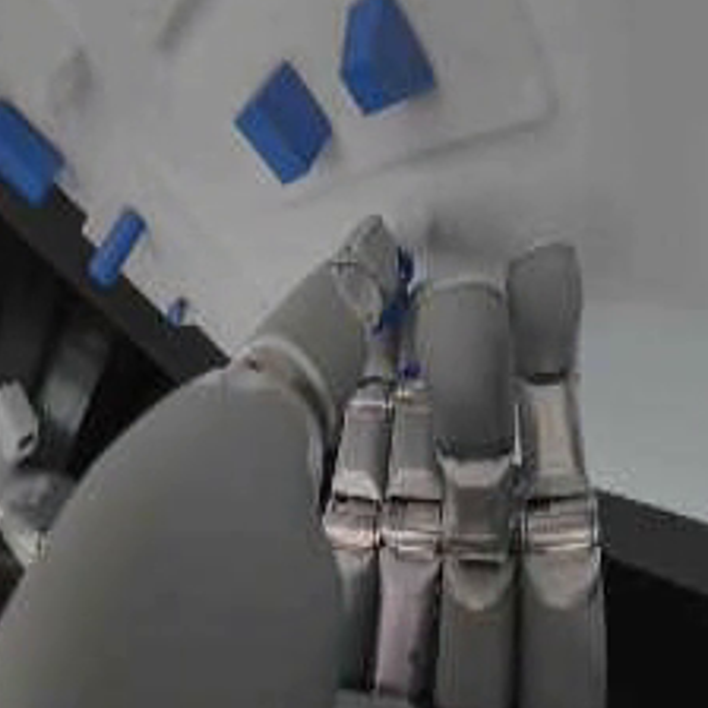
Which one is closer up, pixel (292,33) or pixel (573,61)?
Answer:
Pixel (573,61)
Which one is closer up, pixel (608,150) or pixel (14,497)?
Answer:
Pixel (608,150)
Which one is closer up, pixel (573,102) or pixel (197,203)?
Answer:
Pixel (573,102)
